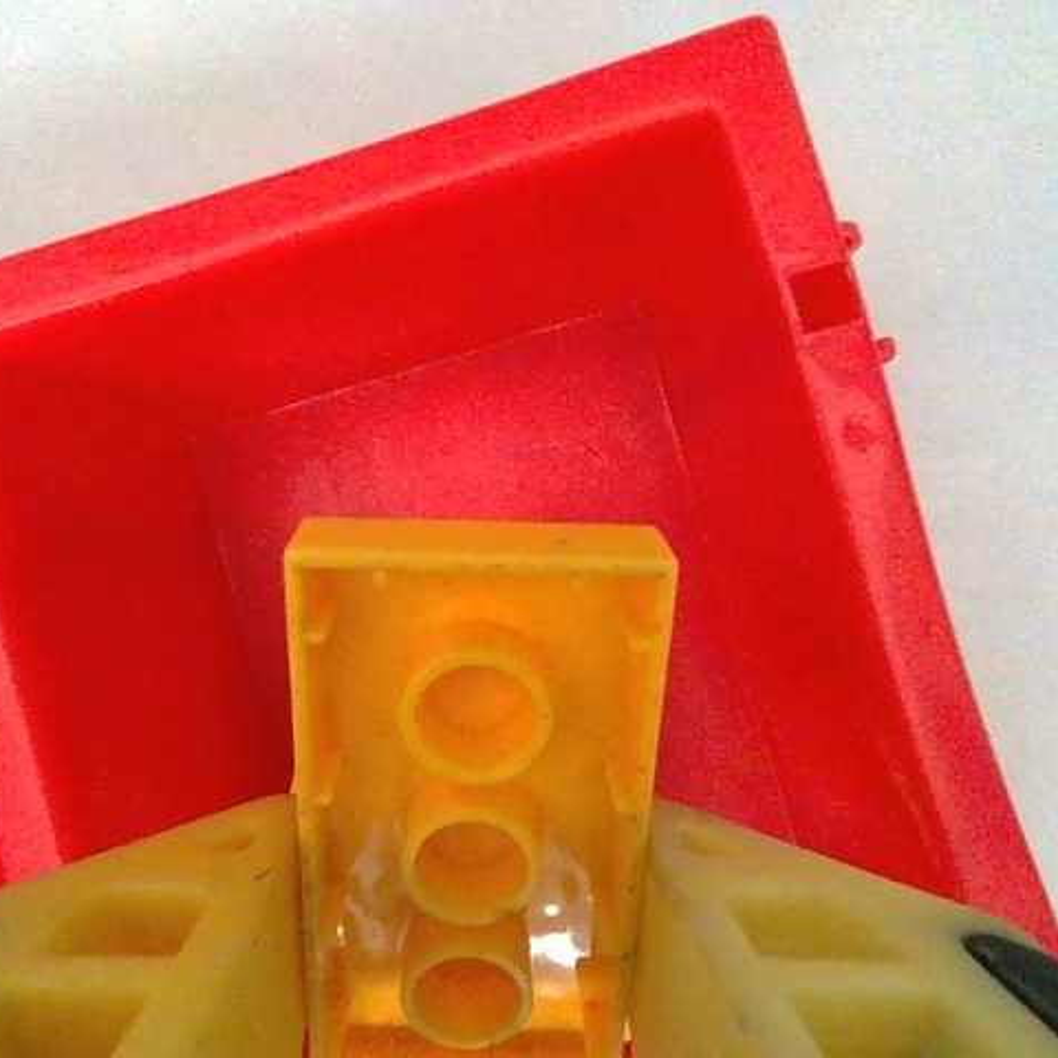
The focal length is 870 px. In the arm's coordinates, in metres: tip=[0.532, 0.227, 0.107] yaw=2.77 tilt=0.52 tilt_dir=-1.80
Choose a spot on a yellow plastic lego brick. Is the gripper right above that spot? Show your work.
Yellow plastic lego brick: pixel (479, 662)
Spot straight below the gripper: (468, 838)
Gap right in the picture ≈ 0.002 m
Gap up in the picture ≈ 0.021 m
Picture right, in the arm's axes = (cos(yaw), sin(yaw)) = (cos(2.77), sin(2.77)) = (-0.932, 0.363)
Picture up, in the arm's axes = (-sin(yaw), cos(yaw)) = (-0.363, -0.932)
Move = gap right * picture right + gap up * picture up = 0.002 * (-0.932, 0.363) + 0.021 * (-0.363, -0.932) = (-0.009, -0.019) m
New position = tip + move = (0.532, 0.227) + (-0.009, -0.019) = (0.523, 0.208) m
Distance to move = sqrt((-0.009)^2 + (-0.019)^2) = 0.021 m
Lined up (within 0.02 m)? 0.021 >= 0.02, so no
